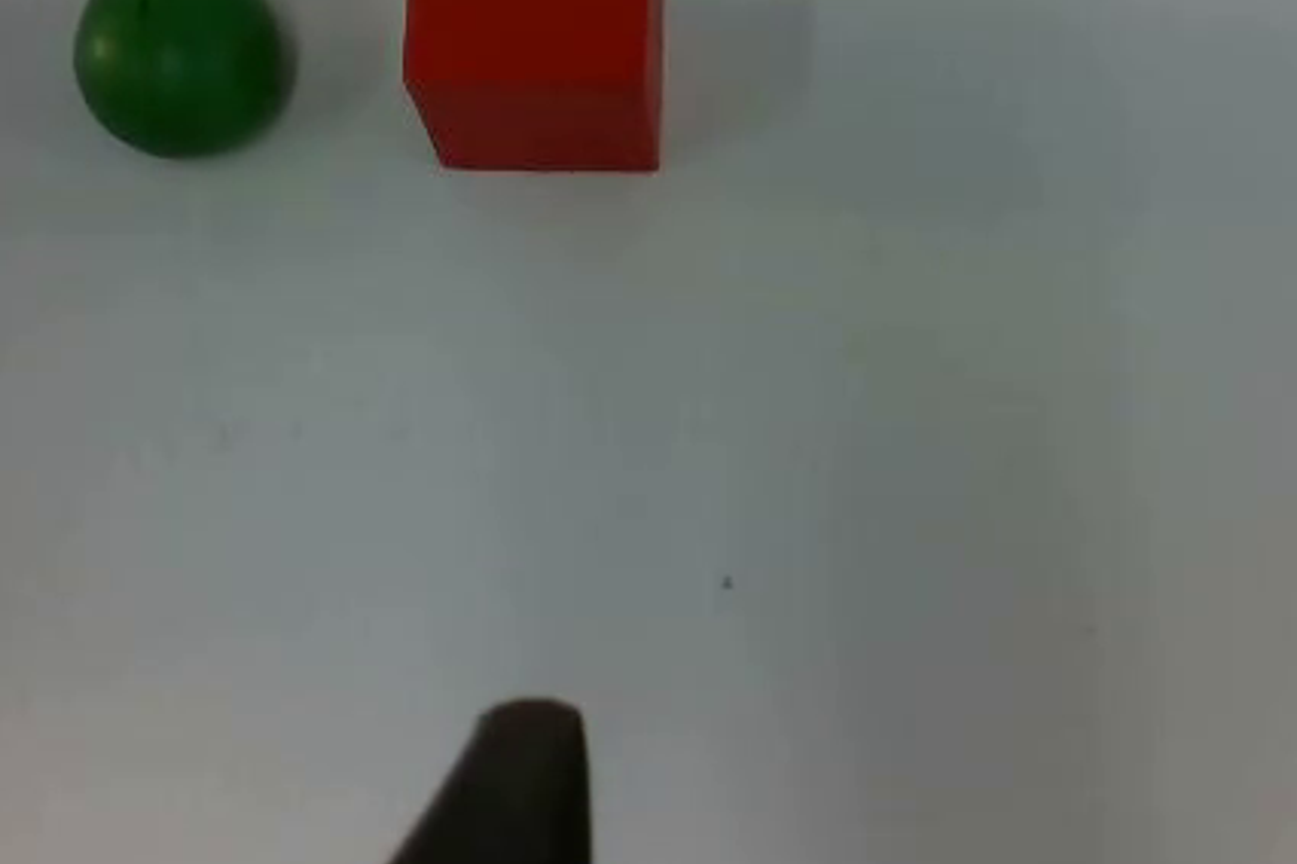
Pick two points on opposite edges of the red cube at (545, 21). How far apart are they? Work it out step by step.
Actual size ≈ 5.0 cm
Edges: (407, 21), (660, 21)
Size in pixels = 660 - 407 = 253 px
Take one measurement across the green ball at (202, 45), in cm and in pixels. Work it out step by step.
Actual size ≈ 4.3 cm
Edges: (82, 96), (274, 16)
Size in pixels = √((274 - 82)² + (96 - 16)²) = 208 px
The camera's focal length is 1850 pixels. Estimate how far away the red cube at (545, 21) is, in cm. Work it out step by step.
Depth = focal length · actual size / size in pixels = 1850 · 5.0 / 253 = 36.6 cm
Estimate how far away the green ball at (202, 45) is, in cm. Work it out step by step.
Depth = focal length · actual size / size in pixels = 1850 · 4.3 / 208 = 38.2 cm
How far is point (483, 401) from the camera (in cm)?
39.5
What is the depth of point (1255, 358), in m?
0.390
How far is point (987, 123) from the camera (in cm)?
41.0
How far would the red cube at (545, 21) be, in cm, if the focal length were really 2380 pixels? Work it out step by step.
Depth = focal length · actual size / size in pixels = 2380 · 5.0 / 253 = 47.0 cm
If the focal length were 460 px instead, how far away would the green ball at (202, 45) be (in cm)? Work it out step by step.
Depth = focal length · actual size / size in pixels = 460 · 4.3 / 208 = 9.5 cm
